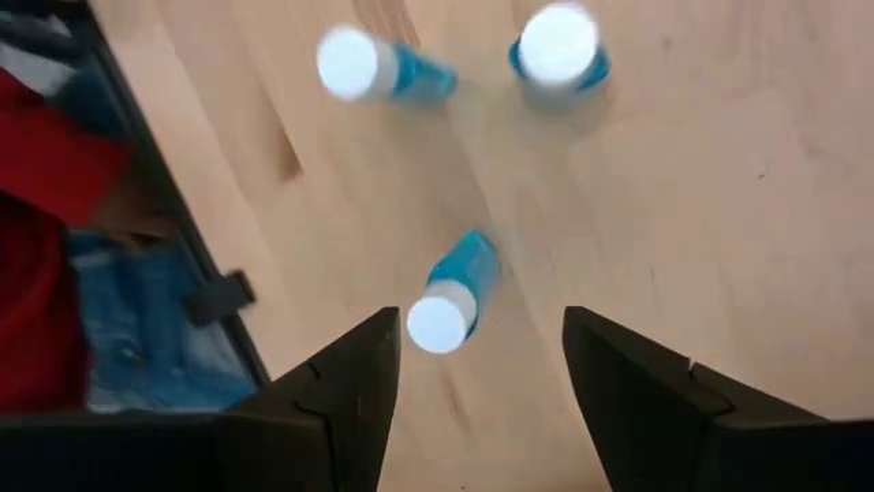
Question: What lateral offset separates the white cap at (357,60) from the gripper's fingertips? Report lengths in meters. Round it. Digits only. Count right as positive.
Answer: -0.04

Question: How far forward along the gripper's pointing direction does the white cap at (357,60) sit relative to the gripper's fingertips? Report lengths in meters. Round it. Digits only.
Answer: 0.06

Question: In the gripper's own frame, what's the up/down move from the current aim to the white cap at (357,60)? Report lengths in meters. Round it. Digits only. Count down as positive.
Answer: -0.06

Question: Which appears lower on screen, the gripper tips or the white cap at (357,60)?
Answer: the gripper tips

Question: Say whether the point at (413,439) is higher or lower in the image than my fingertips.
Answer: lower

